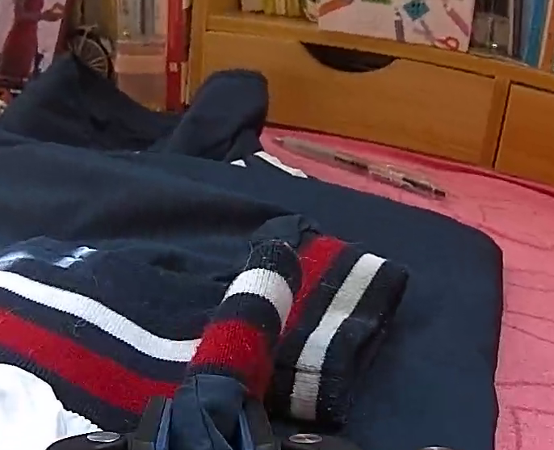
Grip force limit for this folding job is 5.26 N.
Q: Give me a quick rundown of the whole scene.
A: Dark navy clothing with red and white striped ribbed trim is spread over a pink surface, with the gripper at the bottom edge. A pen lies on the pink surface beyond the clothing. Wooden drawers and a shelf with books are in the background.
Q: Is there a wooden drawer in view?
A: Yes, there's a wooden drawer at the back.
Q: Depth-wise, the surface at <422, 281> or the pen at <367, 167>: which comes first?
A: surface at <422, 281>
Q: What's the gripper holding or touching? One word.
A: Fabric
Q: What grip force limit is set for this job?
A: The grip force limit is 5.26 N.
